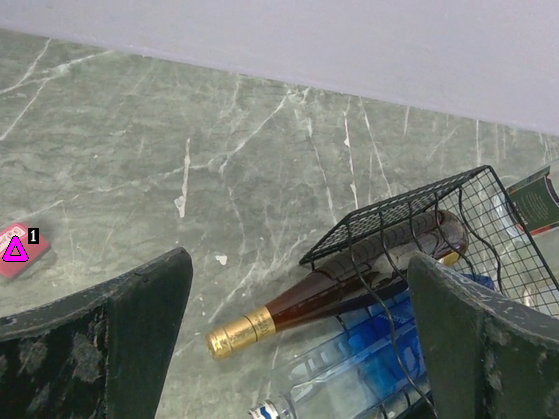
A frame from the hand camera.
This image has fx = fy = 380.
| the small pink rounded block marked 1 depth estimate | 12 in |
